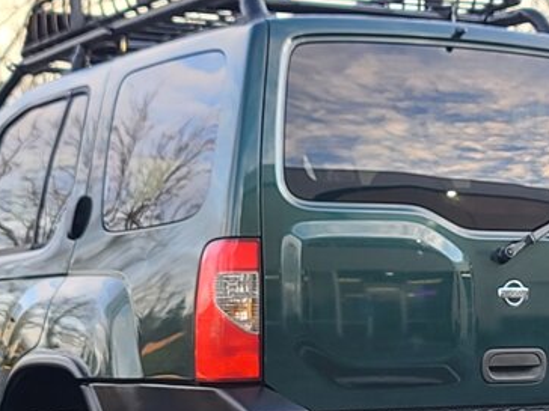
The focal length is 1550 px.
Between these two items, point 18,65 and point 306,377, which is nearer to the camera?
point 306,377

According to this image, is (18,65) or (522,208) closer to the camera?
(522,208)

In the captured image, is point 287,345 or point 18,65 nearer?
point 287,345

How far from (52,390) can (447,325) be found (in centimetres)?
148

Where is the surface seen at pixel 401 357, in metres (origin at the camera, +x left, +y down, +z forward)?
(-0.37, 0.44, 4.48)

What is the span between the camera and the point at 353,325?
4436mm

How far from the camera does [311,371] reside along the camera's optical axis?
4.37 meters

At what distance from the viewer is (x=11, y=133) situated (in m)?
6.02

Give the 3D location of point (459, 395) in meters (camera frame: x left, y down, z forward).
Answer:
(-0.54, 0.56, 4.55)

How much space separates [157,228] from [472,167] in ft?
3.23

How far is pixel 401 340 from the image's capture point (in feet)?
14.7

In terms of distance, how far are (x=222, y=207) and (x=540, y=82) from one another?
1.29 m

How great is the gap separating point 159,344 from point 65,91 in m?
1.45

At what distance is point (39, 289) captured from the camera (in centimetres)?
523

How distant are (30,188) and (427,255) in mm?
1765

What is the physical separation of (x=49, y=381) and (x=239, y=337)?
3.60 feet

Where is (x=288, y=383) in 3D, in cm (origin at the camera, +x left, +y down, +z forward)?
(-4, 50, 434)

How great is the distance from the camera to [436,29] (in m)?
4.94

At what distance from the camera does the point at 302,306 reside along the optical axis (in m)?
4.38

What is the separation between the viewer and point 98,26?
6102 millimetres

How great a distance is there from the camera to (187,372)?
14.4ft
